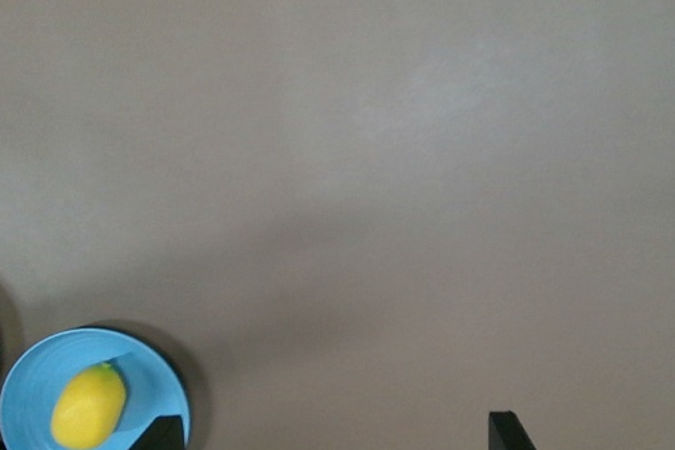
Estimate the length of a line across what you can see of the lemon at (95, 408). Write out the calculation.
Actual span: about 5.9 cm
Edge pixels: (62, 392), (117, 420)
Span in pixels = sqrt((117 - 62)^2 + (420 - 392)^2) = 62 px
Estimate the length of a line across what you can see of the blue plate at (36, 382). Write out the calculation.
Actual span: about 18.8 cm
Edge pixels: (3, 435), (170, 368)
Span in pixels = sqrt((170 - 3)^2 + (435 - 368)^2) = 180 px
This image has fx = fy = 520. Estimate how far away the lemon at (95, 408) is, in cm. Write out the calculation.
Depth = focal length * actual span / span in pixels = 520 * 5.9 / 62 = 49.5 cm
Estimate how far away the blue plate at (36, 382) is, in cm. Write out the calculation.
Depth = focal length * actual span / span in pixels = 520 * 18.8 / 180 = 54.3 cm
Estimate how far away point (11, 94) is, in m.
0.517
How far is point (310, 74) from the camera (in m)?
0.518
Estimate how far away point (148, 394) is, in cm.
54.9
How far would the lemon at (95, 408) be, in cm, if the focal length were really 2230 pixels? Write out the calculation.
Depth = focal length * actual span / span in pixels = 2230 * 5.9 / 62 = 212.2 cm
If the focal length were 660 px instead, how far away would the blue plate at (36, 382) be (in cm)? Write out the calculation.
Depth = focal length * actual span / span in pixels = 660 * 18.8 / 180 = 68.9 cm
